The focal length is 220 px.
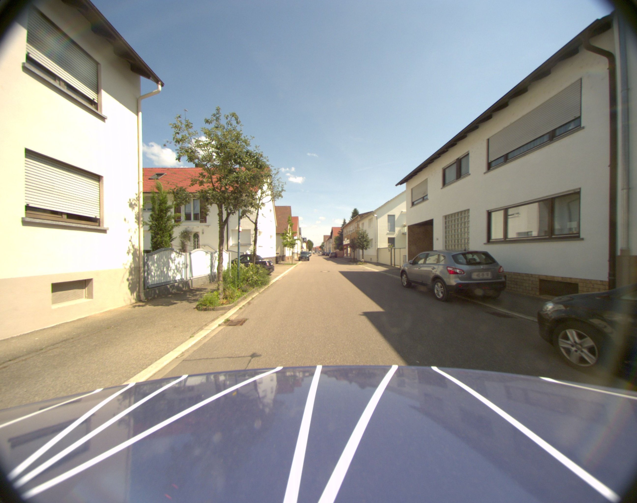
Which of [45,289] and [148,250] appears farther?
[148,250]

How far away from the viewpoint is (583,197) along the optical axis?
5.54 metres

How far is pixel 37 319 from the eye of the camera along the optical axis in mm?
4142

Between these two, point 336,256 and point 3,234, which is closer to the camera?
point 3,234

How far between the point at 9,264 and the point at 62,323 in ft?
4.80

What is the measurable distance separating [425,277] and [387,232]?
68.2 ft

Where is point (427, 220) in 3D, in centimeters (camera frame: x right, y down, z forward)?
(644, -199, 1341)

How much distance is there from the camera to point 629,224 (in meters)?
4.50

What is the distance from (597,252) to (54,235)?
38.8 ft

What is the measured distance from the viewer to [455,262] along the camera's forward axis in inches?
259

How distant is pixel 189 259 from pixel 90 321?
428 cm

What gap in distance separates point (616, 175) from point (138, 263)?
11.9 m

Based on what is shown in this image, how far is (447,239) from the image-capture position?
458 inches

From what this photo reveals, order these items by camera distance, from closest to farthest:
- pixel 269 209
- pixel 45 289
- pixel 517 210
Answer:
pixel 45 289 < pixel 517 210 < pixel 269 209

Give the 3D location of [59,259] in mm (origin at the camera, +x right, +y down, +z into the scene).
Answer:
(-5245, 104, 4507)

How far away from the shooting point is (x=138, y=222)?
21.0 feet

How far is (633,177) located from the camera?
4.47m

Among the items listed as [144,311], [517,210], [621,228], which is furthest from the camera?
[517,210]

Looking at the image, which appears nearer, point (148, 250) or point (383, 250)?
point (148, 250)

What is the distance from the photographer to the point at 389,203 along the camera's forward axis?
27668 millimetres

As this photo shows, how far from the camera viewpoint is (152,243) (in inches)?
343

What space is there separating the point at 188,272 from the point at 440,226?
40.5 feet

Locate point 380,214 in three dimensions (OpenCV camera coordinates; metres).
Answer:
(7.51, -4.90, 27.67)
